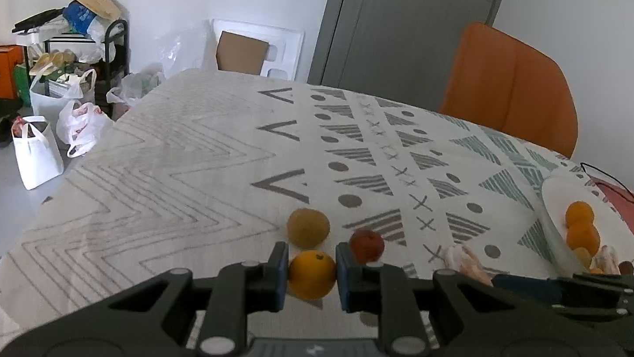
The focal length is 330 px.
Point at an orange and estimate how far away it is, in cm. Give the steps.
Location: (313, 271)
Endpoints: (312, 250), (312, 300)
Span in the image = 300 - 250 = 50 px
True span ~ 2.1 cm
Depth = focal length * true span / span in the image = 330 * 2.1 / 50 = 13.9 cm
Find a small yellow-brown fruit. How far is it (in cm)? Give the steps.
Location: (308, 225)
Endpoints: (286, 228), (329, 228)
Span in the image = 329 - 286 = 43 px
True span ~ 2.9 cm
Depth = focal length * true span / span in the image = 330 * 2.9 / 43 = 22.3 cm
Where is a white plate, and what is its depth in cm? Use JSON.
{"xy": [559, 191], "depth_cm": 30.6}
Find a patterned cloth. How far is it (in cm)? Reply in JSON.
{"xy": [198, 179], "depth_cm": 23.8}
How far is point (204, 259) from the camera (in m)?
0.182
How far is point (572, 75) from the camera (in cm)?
93.8
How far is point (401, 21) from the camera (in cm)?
148.3
